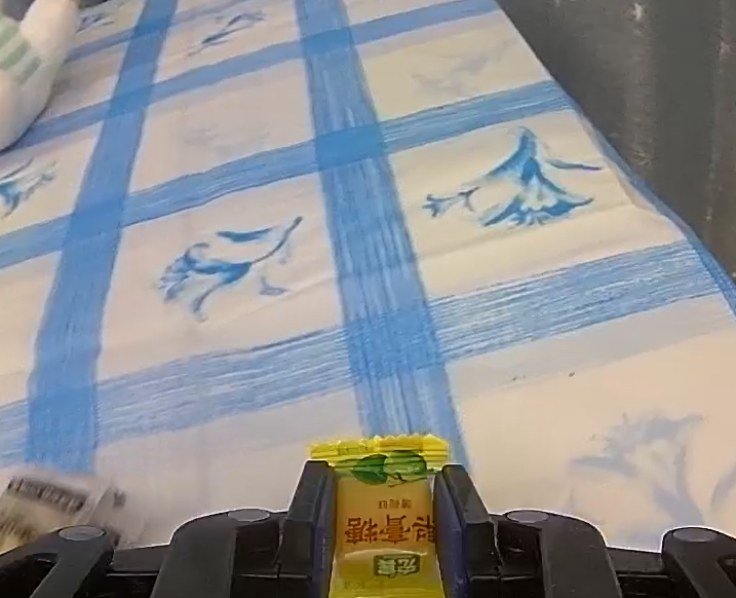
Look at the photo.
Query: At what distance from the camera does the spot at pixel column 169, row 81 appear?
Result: About 41.7cm
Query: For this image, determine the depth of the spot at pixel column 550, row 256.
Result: About 25.2cm
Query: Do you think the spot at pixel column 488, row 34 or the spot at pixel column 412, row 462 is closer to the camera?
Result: The spot at pixel column 412, row 462
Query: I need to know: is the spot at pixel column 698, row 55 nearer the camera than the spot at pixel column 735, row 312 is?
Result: No
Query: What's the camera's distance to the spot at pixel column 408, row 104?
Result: About 33.9cm
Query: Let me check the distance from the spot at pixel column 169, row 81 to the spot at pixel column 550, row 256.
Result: About 26.3cm
